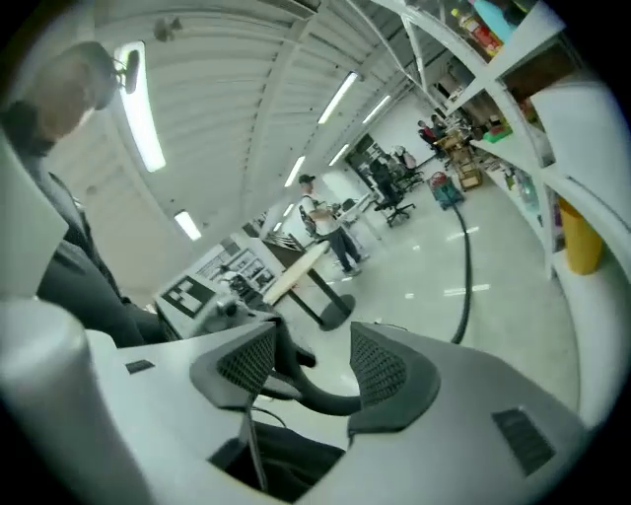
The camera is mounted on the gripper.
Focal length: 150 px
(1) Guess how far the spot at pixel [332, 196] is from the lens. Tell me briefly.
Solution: 5.40 m, roughly.
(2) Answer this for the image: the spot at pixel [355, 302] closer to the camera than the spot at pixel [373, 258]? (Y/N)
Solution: Y
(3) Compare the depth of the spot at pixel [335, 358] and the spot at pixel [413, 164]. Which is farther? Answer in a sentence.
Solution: The spot at pixel [413, 164] is deeper.
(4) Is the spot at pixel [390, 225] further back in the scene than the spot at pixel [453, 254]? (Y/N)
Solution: Y
